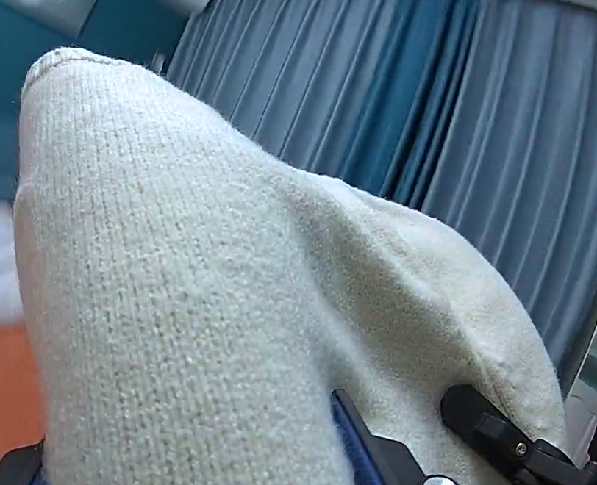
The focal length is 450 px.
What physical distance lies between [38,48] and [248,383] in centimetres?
215.4

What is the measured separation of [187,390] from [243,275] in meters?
0.035

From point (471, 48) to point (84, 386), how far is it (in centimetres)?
190.0

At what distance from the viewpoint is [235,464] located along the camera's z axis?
80 mm

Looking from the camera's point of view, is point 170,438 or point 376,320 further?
point 376,320

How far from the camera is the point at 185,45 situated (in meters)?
2.342

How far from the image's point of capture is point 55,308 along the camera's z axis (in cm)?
9.6

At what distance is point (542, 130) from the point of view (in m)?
1.452

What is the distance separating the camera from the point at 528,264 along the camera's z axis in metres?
1.391

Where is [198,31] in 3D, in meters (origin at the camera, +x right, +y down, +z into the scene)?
(-0.512, -1.209, 2.325)

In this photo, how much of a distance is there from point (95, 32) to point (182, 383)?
233.1cm

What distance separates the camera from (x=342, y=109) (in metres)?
1.841

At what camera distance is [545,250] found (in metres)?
1.375

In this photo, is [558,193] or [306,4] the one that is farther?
[306,4]

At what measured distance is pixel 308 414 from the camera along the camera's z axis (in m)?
0.097

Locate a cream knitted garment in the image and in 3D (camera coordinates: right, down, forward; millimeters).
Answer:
(188, 335), at (-23, 20, 94)

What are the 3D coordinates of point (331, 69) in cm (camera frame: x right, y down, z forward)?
(16.9, -76.4, 190.8)

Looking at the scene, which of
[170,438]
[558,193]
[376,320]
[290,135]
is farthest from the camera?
[290,135]
